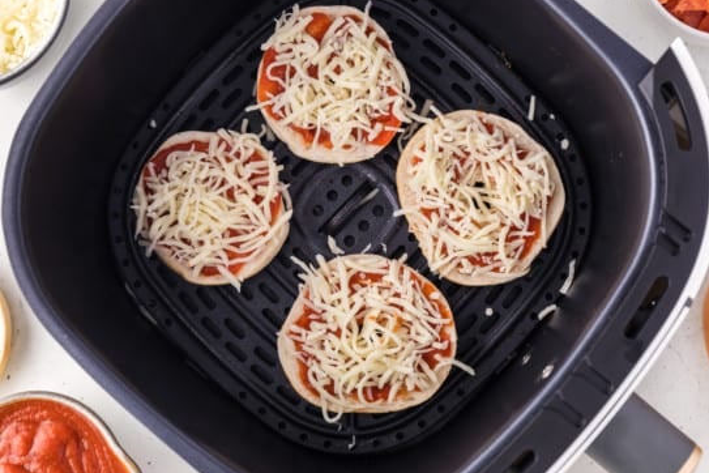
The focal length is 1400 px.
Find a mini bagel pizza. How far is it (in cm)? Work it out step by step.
Location: (367, 336)
Opposite edges: (278, 336), (456, 336)
Size in the image = 456 - 278 = 178 px
Actual size ~ 7.1 cm
Depth = focal length * actual size / size in the image = 1400 * 7.1 / 178 = 55.8 cm
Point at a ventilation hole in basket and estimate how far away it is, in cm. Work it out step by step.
Location: (677, 115)
Opposite edges: (666, 82), (687, 149)
Size in the image = sqrt((687 - 666)**2 + (149 - 82)**2) = 70 px
Actual size ~ 2.5 cm
Depth = focal length * actual size / size in the image = 1400 * 2.5 / 70 = 50.0 cm
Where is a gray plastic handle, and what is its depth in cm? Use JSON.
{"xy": [645, 452], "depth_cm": 51.5}
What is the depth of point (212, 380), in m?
0.564
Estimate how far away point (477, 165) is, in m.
0.564
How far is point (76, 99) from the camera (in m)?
0.514
